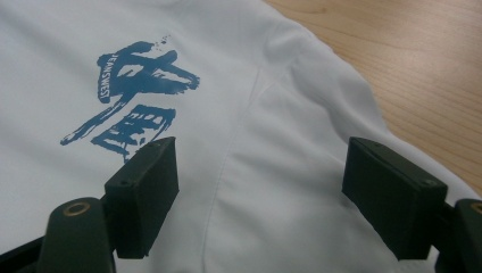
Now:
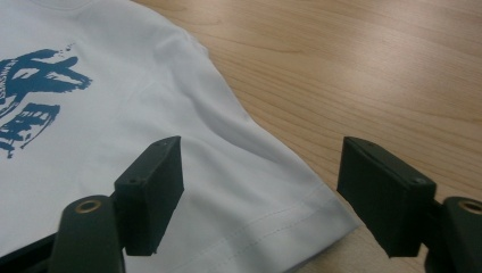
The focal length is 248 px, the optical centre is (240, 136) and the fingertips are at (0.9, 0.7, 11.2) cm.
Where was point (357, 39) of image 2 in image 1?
out of view
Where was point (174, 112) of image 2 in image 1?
[305, 120]
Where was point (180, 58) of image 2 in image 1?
[308, 59]
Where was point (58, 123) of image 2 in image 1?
[173, 127]
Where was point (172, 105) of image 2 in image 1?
[302, 112]
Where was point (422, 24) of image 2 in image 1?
out of view
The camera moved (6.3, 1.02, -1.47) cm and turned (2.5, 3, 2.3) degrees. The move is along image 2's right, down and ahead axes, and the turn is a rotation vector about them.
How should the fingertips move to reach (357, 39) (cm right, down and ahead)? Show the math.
Same point in image 1: out of view, so can't triangulate
Depth by eye ≈ 17.3 cm
Right of the camera = (x - centre x) * depth / focal length = (357 - 240) * 17.3 / 248 = 8.2 cm
Down from the camera = (y - centre y) * depth / focal length = (39 - 136) * 17.3 / 248 = -6.8 cm
From the fingertips = (right, down, depth) - fingertips = (8.2, -6.8, 17.3) - (0.9, 0.7, 11.2) = (7.3, -7.5, 6.1) cm
Would closing now pinch that exact spot? no
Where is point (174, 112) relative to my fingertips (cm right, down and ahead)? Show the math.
Same point in image 1: (305, 120)
Lens distortion: small
Corrected for the turn = (305, 120) rotated by (-2.5, -3, -2.3) degrees = (291, 129)
Shift in x = 291 - 174 = 117 px
Pixels from centre = 291 - 240 = 51 px
Depth = (focal length * move right - pixels from centre * move ahead) / shift = (248 * 6.3 - 51 * (-1.47)) / 117 = (1562.4 - (-74.97)) / 117 = 1637.37 / 117 = 14.0 cm
Right of the camera = (x - centre x) * depth / focal length = (174 - 240) * 14.0 / 248 = -3.7 cm
Down from the camera = (y - centre y) * depth / focal length = (112 - 136) * 14.0 / 248 = -1.4 cm
From the fingertips = (right, down, depth) - fingertips = (-3.7, -1.4, 14.0) - (0.9, 0.7, 11.2) = (-4.6, -2.1, 2.8) cm
Would closing now pinch that exact spot? no
